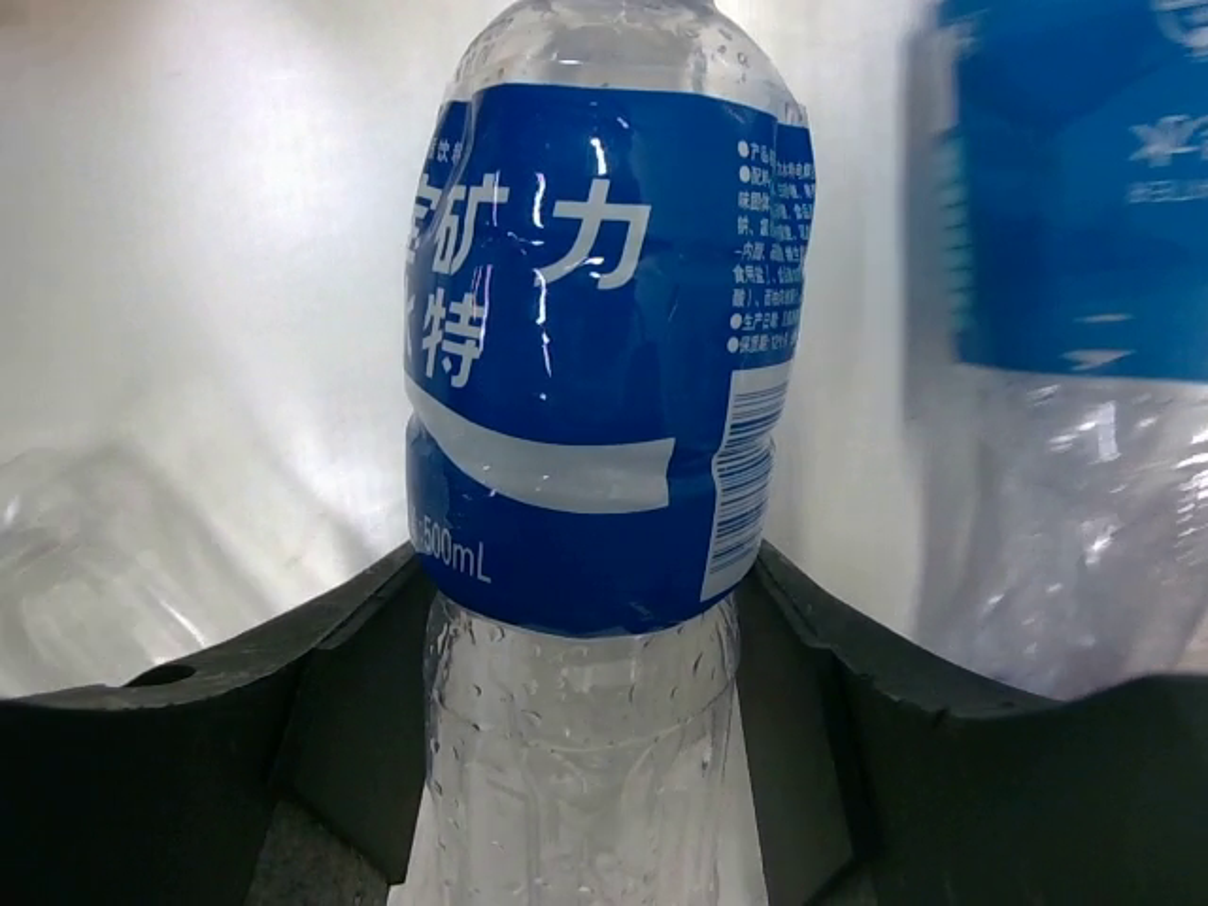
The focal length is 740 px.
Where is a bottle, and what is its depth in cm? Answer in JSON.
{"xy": [614, 199], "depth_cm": 8.7}
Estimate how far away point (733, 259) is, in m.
0.093
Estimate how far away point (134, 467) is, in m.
0.173
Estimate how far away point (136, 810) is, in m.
0.055
